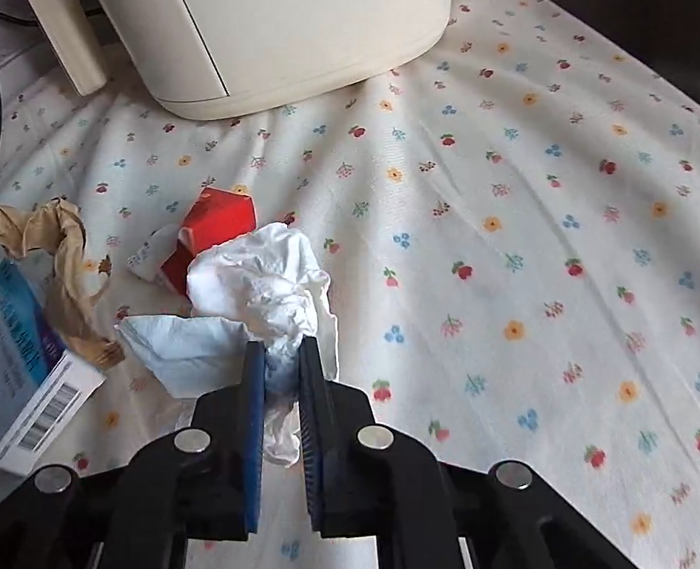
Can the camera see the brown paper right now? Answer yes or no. Yes
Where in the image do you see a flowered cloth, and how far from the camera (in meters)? (572, 246), 0.170m
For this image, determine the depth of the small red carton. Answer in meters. 0.170
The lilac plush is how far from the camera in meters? Not visible
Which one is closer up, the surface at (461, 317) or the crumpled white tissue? crumpled white tissue
